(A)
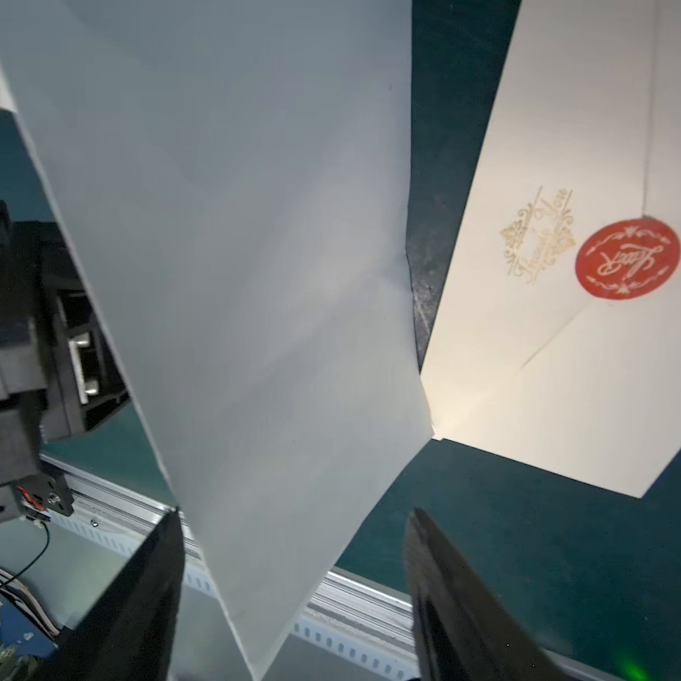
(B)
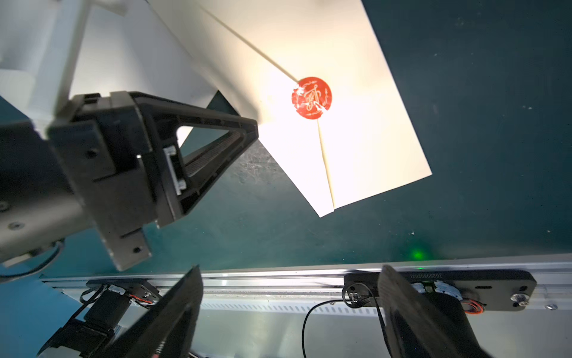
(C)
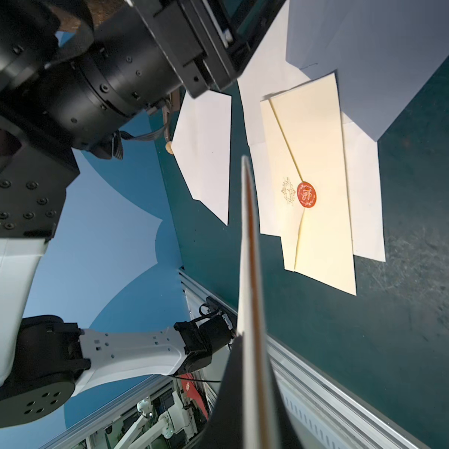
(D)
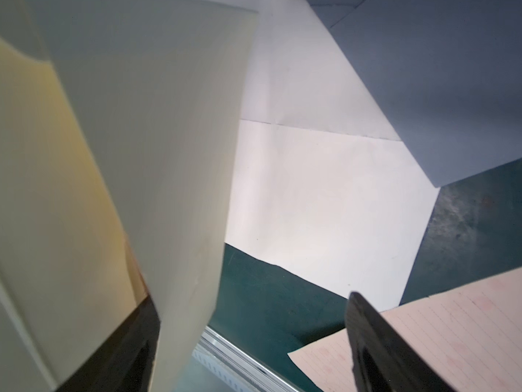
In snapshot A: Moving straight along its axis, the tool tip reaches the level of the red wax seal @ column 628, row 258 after 3 inches.
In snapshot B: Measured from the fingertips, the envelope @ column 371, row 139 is 5 inches away.
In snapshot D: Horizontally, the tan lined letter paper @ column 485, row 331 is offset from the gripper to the right.
